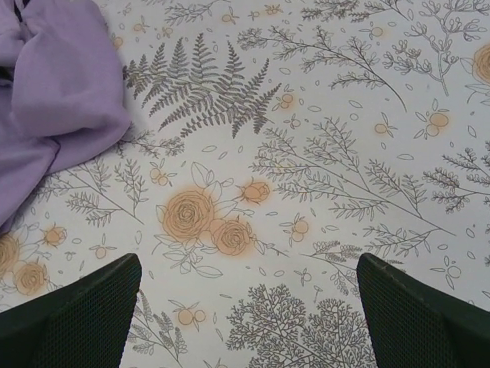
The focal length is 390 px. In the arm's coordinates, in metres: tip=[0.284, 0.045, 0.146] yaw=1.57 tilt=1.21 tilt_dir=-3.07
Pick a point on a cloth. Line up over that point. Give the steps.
Cloth: at (27, 92)
Where the gripper would land: (285, 301)
Gap right in the image: about -0.185 m
Gap up in the image: about 0.150 m
Image right, in the arm's axes = (cos(yaw), sin(yaw)) = (cos(1.57), sin(1.57)) = (0.001, 1.000)
Image up, in the arm's axes = (-sin(yaw), cos(yaw)) = (-1.000, 0.001)
Move = gap right * image right + gap up * image up = -0.185 * (0.001, 1.000) + 0.150 * (-1.000, 0.001) = (-0.150, -0.185) m
Goal = tip + move = (0.284, 0.045) + (-0.150, -0.185) = (0.134, -0.140) m
Length of the move = sqrt((-0.150)^2 + (-0.185)^2) = 0.238 m
Lined up already (within 0.02 m)? 0.238 >= 0.02, so no
